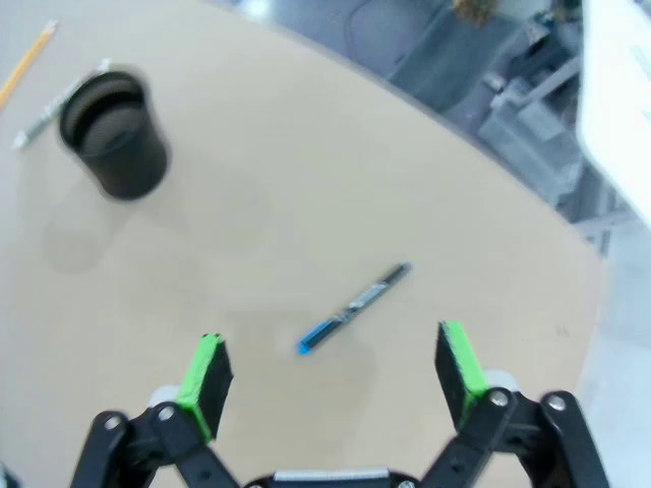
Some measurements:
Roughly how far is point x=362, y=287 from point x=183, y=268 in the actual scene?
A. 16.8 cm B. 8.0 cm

A. 16.8 cm

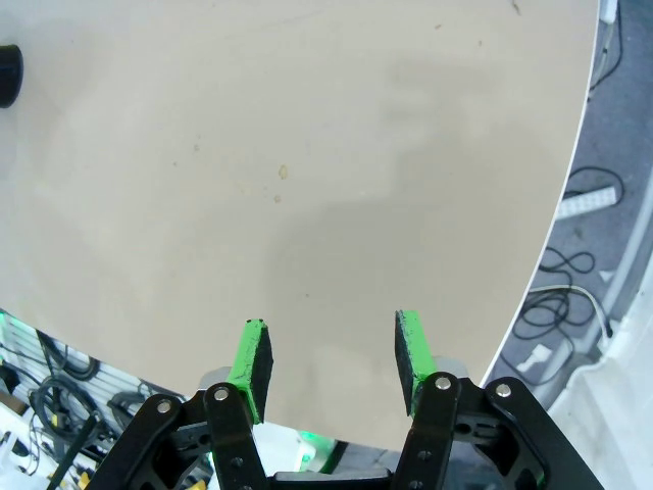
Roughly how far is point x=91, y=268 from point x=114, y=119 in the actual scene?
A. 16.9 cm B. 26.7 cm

A. 16.9 cm

